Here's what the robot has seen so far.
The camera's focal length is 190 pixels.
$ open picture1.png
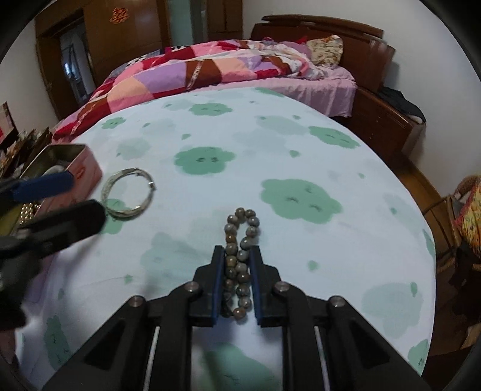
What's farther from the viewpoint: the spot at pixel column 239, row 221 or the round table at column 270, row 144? The round table at column 270, row 144.
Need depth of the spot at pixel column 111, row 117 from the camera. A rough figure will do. 11 inches.
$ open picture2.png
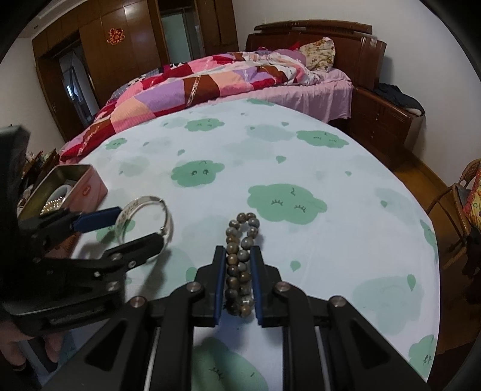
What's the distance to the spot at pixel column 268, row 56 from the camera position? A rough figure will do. 41 inches.
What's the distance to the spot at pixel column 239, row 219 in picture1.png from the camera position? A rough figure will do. 6 inches.
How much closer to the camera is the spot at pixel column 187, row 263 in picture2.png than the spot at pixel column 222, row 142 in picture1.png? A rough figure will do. 3 inches.
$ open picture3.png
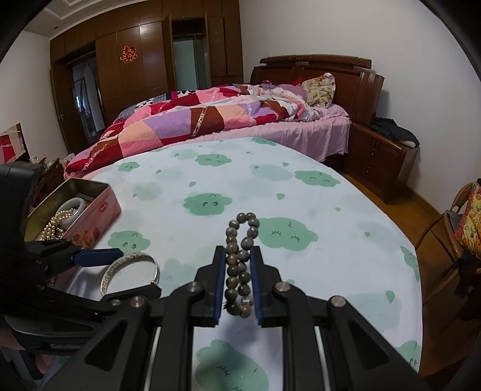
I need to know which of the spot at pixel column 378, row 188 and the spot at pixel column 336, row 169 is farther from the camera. The spot at pixel column 336, row 169.
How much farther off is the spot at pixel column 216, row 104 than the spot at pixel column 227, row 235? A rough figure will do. 35 inches.
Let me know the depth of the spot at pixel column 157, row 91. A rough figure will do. 99 inches.
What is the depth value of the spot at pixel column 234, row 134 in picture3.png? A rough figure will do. 36 inches.
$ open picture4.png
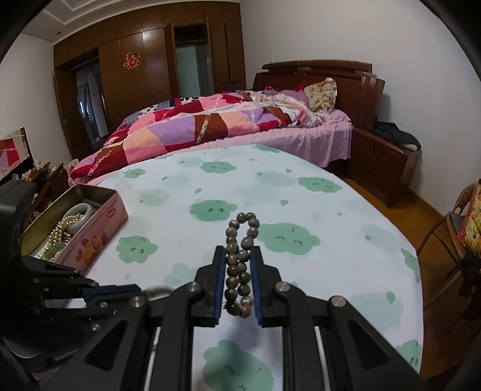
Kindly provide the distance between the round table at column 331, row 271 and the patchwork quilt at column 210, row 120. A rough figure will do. 38 inches.
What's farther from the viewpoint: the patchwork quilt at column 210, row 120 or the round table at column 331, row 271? The patchwork quilt.
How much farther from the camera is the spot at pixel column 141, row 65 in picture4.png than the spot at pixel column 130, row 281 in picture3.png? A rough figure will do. 77 inches.
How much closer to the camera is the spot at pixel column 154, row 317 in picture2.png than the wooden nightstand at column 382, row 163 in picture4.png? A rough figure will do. 37 inches.
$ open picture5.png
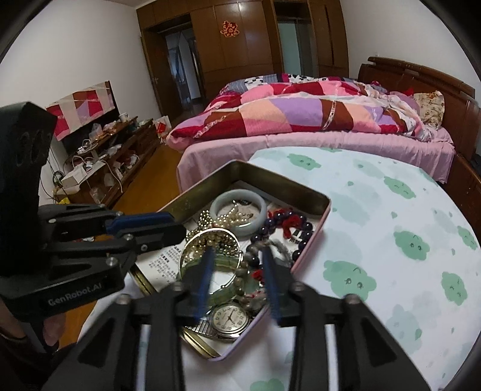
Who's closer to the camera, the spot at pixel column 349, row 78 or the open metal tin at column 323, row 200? The open metal tin at column 323, row 200.
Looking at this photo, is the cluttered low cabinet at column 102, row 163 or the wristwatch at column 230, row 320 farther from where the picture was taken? The cluttered low cabinet.
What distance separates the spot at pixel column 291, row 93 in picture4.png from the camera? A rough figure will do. 53 inches.
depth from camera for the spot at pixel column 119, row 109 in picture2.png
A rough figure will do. 27 inches.
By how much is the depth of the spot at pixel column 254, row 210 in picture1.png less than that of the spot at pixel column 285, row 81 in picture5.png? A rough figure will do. 55 inches.
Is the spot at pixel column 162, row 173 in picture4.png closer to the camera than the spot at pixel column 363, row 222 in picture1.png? No.
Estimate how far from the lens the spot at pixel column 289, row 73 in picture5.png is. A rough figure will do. 116 inches.
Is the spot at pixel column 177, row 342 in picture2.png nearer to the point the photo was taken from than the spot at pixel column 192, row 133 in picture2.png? Yes.
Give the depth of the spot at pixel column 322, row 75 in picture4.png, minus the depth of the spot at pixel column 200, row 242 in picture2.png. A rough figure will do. 48 inches.
